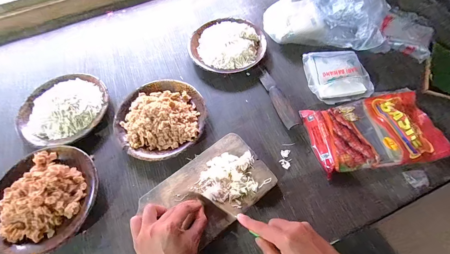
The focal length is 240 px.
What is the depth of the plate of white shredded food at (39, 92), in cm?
51.1
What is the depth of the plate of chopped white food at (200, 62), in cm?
58.7
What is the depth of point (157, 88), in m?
0.461
